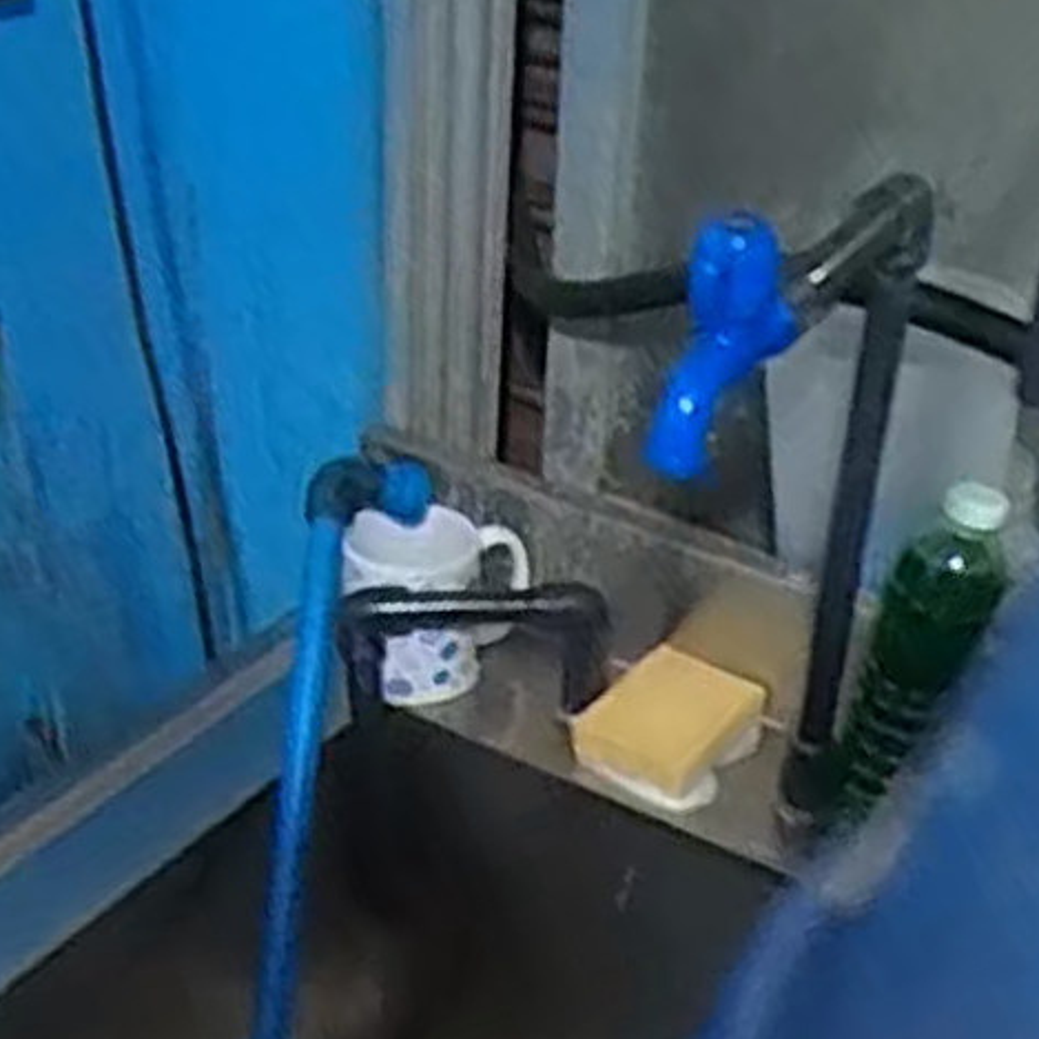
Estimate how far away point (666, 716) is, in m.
0.915
